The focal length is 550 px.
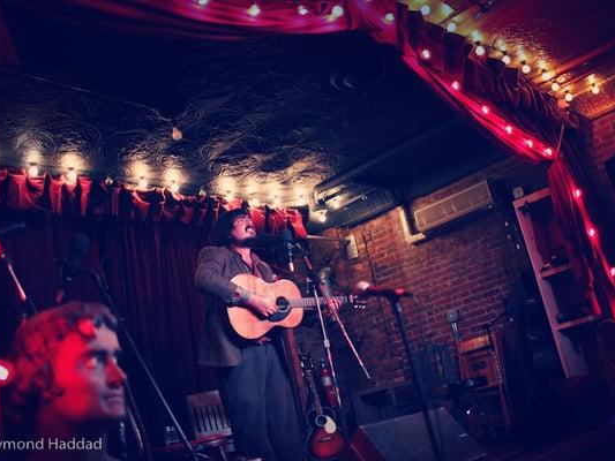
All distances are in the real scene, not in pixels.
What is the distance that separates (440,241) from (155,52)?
462 cm

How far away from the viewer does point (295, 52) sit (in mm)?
4631

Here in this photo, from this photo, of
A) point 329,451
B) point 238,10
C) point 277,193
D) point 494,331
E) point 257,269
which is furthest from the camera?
point 277,193

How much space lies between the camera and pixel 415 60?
4023mm

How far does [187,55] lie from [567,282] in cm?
484

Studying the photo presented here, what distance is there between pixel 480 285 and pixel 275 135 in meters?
3.24

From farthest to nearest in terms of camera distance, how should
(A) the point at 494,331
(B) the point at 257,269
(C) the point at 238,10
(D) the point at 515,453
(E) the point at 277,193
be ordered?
(E) the point at 277,193, (A) the point at 494,331, (B) the point at 257,269, (D) the point at 515,453, (C) the point at 238,10

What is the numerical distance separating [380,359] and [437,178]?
2658mm

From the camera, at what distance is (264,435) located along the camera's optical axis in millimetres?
3604

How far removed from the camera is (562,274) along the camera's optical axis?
20.9 ft

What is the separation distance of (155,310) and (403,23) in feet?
13.7

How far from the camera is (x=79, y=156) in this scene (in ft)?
18.2

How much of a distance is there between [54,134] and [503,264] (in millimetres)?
5230

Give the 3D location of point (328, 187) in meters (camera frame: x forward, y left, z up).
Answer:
(7.66, -0.29, 0.60)

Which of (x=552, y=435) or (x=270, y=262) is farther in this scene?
(x=270, y=262)

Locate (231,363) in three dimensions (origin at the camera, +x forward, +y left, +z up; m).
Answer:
(3.70, 0.51, -0.89)

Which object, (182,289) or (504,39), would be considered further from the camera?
(182,289)

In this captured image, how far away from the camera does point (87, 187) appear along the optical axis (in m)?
5.88

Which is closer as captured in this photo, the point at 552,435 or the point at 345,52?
the point at 552,435

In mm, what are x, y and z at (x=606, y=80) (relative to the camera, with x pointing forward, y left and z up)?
(6085, -3324, 1675)

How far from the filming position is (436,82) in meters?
4.19

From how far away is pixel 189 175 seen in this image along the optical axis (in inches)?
259

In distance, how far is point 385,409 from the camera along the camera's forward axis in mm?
6938
